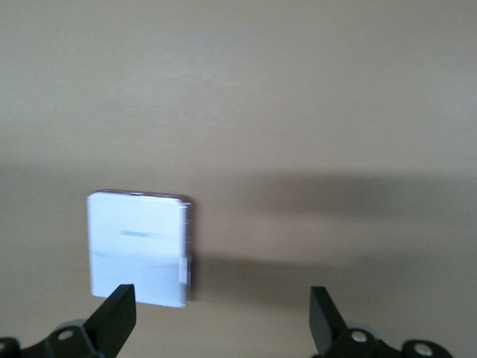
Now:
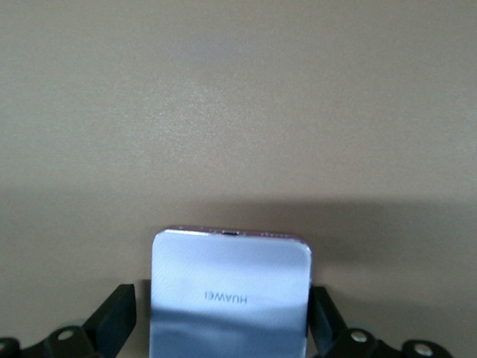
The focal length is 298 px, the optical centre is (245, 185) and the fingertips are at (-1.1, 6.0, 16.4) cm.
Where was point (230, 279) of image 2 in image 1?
[135, 222]
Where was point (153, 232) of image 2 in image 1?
[93, 193]
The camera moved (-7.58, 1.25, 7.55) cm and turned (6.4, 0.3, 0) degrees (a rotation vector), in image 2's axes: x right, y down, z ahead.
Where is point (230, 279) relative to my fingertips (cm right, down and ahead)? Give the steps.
Match in image 1: (135, 222)
Lens distortion: small
With the camera's turn undone = (135, 222) rotated by (-6.4, -0.3, 0) degrees = (131, 257)
Shift in x = 131 - 230 = -99 px
Pixels from centre = 131 - 245 = -114 px
Depth = (focal length * move right - pixels from centre * move ahead) / shift = (298 * (-7.58) - (-114) * 7.55) / (-99) = (-2258.84 - (-860.7)) / (-99) = -1398.14 / (-99) = 14.1 cm
Right of the camera = (x - centre x) * depth / focal length = (230 - 245) * 14.1 / 298 = -0.7 cm
Down from the camera = (y - centre y) * depth / focal length = (279 - 185) * 14.1 / 298 = 4.4 cm
Offset = (right, down, depth) - fingertips = (-0.7, 4.4, 14.1) - (-1.1, 6.0, 16.4) = (0.4, -1.6, -2.3) cm
Is that point where the fingertips would close? maybe
